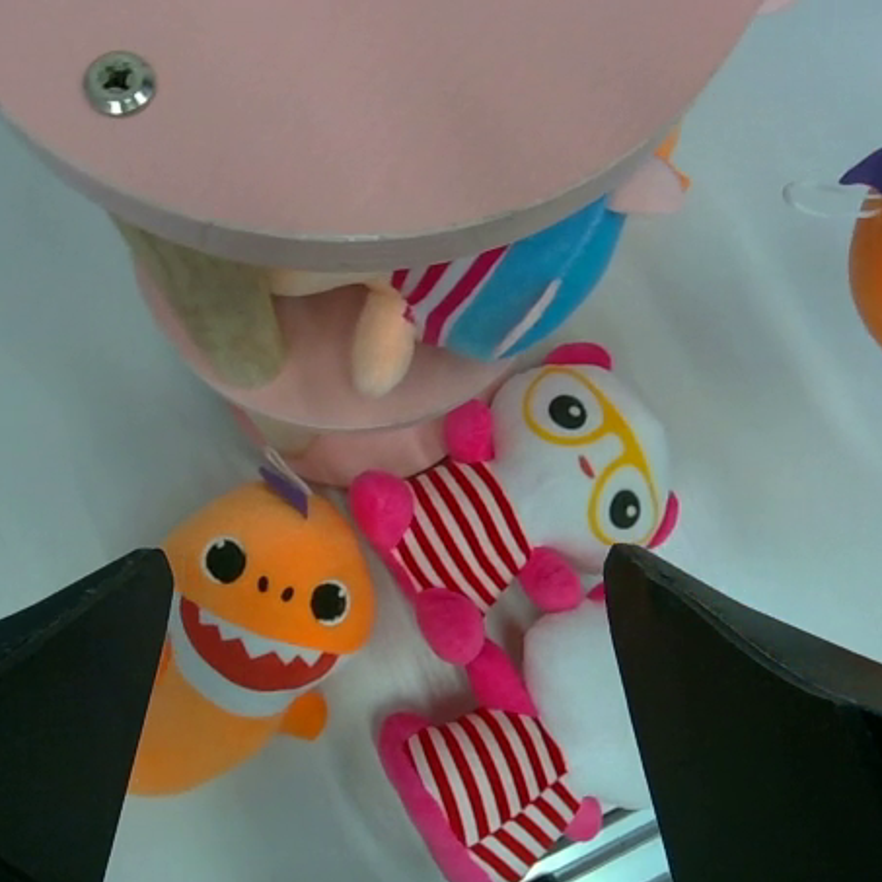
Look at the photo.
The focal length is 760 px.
> If a marble started at the orange shark-mouthed toy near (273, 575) and rolled straight toward the right edge of the photo, would it cross the photo's centre line?
yes
> After a pan to centre the orange shark-mouthed toy that goes twice as far as needed, on which side of centre does the orange shark-mouthed toy end up, left or right?
right
